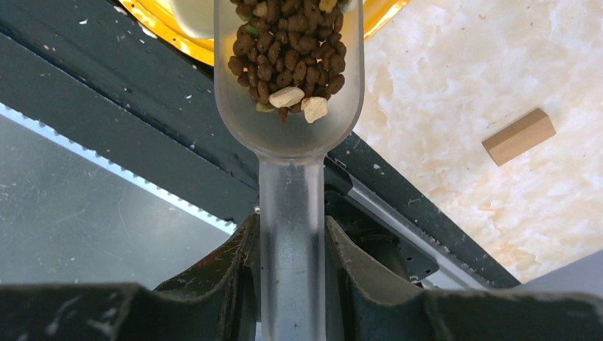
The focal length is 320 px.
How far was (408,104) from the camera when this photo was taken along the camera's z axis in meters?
0.26

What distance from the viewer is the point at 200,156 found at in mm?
271

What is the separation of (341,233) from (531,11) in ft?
0.72

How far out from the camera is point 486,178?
310mm

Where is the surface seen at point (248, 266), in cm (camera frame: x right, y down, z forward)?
(-1.4, 2.5, 8.3)

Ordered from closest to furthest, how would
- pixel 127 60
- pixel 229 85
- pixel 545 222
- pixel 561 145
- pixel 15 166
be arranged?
1. pixel 229 85
2. pixel 127 60
3. pixel 15 166
4. pixel 561 145
5. pixel 545 222

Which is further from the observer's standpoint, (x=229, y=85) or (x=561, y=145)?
(x=561, y=145)

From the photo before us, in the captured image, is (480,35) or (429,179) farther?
(429,179)

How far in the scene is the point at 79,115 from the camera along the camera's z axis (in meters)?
0.24

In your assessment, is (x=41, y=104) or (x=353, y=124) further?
(x=41, y=104)

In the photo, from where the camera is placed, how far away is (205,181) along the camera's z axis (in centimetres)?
28.5

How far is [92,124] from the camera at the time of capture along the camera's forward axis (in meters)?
0.24

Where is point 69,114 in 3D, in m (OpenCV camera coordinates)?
(-0.175, -0.042, 0.238)

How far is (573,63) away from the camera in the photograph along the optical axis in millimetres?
240

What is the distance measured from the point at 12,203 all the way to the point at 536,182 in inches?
19.73

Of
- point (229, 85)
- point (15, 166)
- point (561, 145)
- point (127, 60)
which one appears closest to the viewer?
point (229, 85)

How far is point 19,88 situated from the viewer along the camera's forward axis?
22.3 cm

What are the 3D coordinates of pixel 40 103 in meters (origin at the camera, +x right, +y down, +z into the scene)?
(-0.192, -0.049, 0.231)

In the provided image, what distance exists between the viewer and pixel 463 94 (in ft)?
0.83

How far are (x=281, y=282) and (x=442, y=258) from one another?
337mm

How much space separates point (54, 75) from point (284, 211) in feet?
0.69

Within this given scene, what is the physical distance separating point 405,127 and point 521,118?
0.10 metres

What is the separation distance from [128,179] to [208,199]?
0.07 meters
